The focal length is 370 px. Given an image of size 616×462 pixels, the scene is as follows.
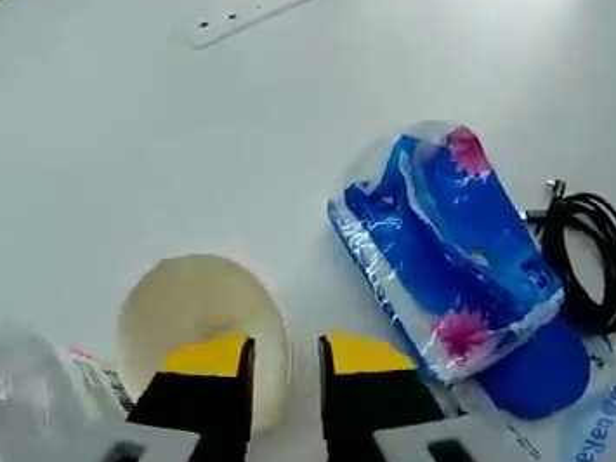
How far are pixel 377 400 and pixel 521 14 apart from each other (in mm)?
551

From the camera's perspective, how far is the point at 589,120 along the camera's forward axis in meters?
0.297

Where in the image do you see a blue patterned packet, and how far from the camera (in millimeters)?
[452,244], 189 millimeters

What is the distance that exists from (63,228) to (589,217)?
41.1cm

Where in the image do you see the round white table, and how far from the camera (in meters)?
[243,124], 0.279 meters

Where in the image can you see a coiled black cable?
[599, 263]

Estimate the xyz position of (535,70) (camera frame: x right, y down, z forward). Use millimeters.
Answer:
(266, -171, 331)

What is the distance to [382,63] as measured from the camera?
1.047 ft

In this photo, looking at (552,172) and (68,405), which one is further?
(552,172)

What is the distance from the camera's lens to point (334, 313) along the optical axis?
8.39 inches

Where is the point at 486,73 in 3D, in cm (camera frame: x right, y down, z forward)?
(18.8, -15.4, 32.0)

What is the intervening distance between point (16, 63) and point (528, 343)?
0.609 m

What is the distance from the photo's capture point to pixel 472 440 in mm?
61

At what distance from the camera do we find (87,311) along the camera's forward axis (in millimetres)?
205

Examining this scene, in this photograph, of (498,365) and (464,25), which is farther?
(464,25)

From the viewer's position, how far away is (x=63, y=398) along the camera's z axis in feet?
0.265

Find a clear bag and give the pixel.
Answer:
[552,381]

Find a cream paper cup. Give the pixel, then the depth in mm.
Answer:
[177,311], 139 mm

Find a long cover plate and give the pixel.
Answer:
[278, 6]

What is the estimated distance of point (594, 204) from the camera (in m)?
0.231

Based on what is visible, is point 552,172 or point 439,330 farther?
point 552,172

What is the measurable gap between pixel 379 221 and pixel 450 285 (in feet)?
0.182

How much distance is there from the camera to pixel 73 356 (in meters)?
0.102
